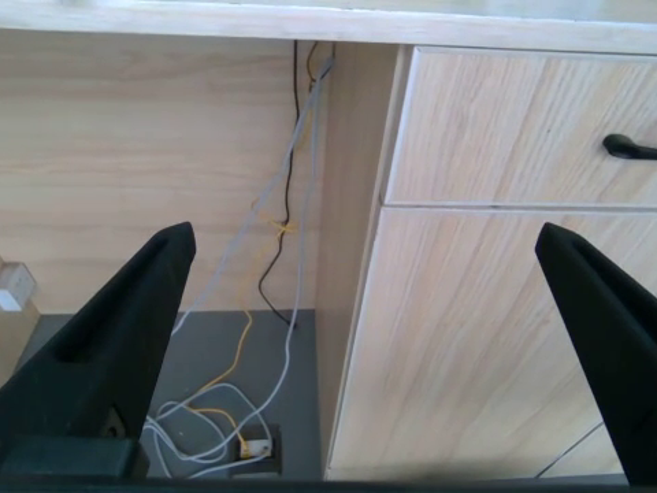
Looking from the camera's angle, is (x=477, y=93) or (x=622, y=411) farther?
(x=477, y=93)

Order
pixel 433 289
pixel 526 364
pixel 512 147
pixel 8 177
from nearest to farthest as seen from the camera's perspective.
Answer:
pixel 512 147, pixel 433 289, pixel 526 364, pixel 8 177

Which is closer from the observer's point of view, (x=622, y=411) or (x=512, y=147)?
(x=622, y=411)

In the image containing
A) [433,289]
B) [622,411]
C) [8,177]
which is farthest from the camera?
[8,177]

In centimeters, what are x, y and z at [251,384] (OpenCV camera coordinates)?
(-18.5, 33.2, 108.1)

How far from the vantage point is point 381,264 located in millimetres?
433

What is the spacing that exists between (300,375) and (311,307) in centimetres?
18.2

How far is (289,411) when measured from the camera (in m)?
1.05

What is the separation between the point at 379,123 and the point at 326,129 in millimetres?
415

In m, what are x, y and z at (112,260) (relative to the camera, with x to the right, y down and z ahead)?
(-0.495, 0.035, 1.050)

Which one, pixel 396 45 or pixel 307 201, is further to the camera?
pixel 307 201

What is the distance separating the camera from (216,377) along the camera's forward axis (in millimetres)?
1084

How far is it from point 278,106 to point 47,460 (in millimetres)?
763

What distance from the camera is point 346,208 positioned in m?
0.53

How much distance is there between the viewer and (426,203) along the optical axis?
38.0cm

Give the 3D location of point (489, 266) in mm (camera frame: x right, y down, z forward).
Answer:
(161, 21, 453)

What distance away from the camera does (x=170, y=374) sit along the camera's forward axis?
1.08m

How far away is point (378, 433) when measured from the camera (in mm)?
708

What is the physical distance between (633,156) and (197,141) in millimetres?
684

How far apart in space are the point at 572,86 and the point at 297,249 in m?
0.78

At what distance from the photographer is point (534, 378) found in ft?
2.04

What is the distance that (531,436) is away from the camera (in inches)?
30.61

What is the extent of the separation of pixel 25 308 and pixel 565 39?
120.7cm
